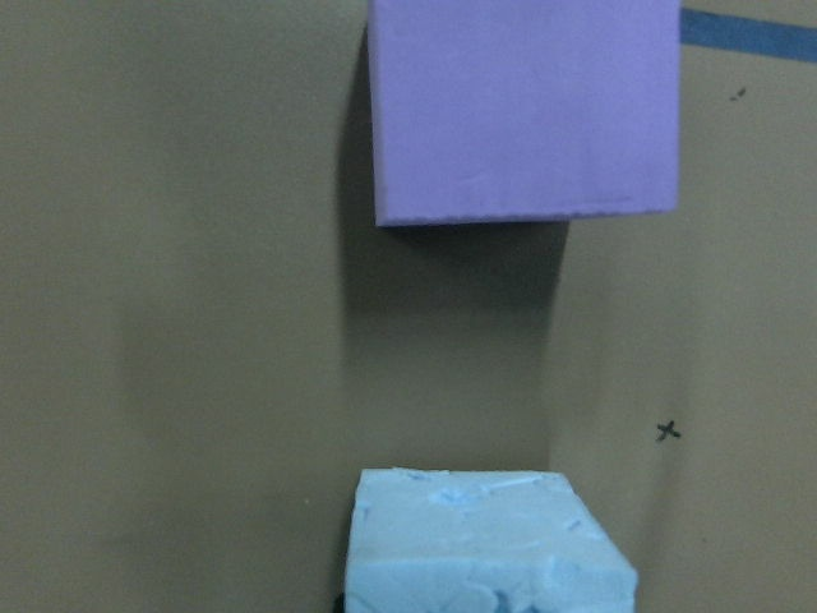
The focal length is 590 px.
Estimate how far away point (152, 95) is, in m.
0.163
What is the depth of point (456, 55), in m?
0.114
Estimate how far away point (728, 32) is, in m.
0.177
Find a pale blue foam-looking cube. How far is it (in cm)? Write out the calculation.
Pixel: (443, 542)
Endpoints: (350, 540), (609, 540)
Size in pixels = 609 - 350 = 259 px
True size ~ 5.9 cm
Depth = focal length * true size / size in pixels = 590 * 5.9 / 259 = 13.4 cm
